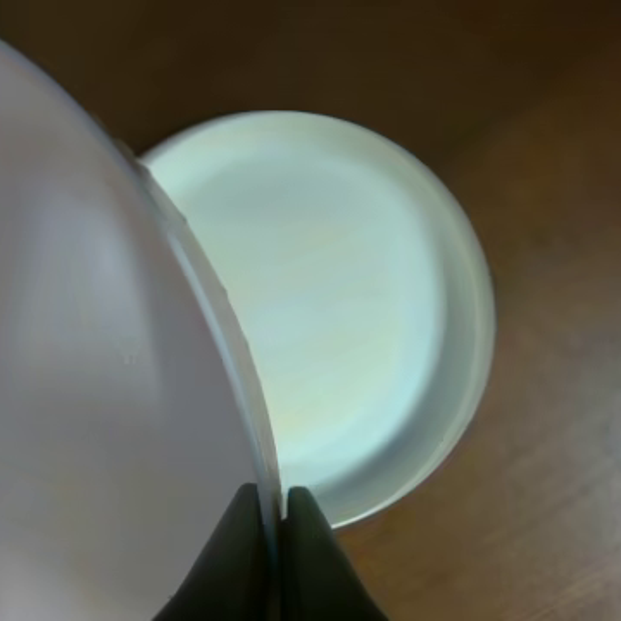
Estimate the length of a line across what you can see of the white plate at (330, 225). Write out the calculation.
True size ≈ 18.4 cm
Opposite edges: (272, 112), (428, 474)
Apparent size = √((428 − 272)² + (474 − 112)²) = 394 px
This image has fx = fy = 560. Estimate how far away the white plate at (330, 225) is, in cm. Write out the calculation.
Distance = focal length × true size ÷ apparent size = 560 × 18.4 ÷ 394 = 26.2 cm
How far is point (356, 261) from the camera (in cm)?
26.8
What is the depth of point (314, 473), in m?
0.268
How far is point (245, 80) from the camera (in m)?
0.283
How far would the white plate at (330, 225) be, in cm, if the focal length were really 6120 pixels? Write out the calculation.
Distance = focal length × true size ÷ apparent size = 6120 × 18.4 ÷ 394 = 285.8 cm
